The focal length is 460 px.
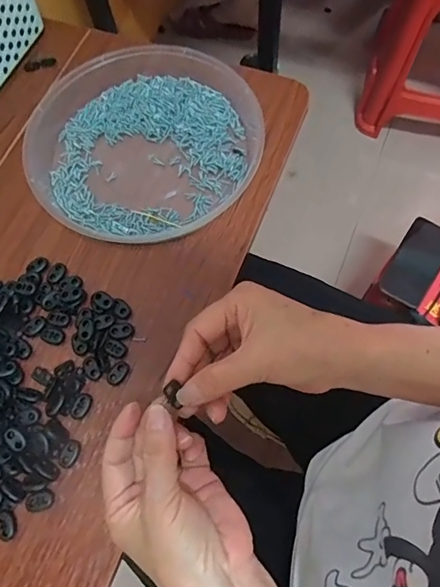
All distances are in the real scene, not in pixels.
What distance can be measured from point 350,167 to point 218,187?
0.752 meters

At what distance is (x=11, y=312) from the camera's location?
1.383 feet

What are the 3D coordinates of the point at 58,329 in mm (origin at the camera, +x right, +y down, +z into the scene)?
(-147, 33, 420)

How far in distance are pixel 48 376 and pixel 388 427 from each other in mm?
289

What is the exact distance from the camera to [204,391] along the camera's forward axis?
28.7cm

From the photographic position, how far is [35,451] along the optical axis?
1.222ft

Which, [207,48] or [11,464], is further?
[207,48]

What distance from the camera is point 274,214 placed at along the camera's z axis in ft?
3.818

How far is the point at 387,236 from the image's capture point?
3.784 ft

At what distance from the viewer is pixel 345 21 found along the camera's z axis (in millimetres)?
1436

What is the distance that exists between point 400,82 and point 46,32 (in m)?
0.756

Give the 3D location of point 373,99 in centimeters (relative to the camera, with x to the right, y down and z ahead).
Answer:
(36.8, -46.6, 110.9)

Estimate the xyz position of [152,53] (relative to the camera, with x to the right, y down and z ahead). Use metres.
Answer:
(-0.073, -0.259, 0.498)

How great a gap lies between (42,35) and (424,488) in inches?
24.18

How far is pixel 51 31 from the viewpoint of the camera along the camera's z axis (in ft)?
1.852

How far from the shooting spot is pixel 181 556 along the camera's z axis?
0.260m

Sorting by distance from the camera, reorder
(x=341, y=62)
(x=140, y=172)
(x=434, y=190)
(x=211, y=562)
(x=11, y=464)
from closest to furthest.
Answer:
(x=211, y=562), (x=11, y=464), (x=140, y=172), (x=434, y=190), (x=341, y=62)

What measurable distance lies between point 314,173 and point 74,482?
3.026ft

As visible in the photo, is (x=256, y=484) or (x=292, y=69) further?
(x=292, y=69)

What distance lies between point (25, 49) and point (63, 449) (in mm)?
457

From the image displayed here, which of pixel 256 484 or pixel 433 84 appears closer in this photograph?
pixel 256 484

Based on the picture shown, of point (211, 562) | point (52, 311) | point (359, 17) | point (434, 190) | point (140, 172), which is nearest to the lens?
point (211, 562)

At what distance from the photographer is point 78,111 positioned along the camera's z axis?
51.5 centimetres
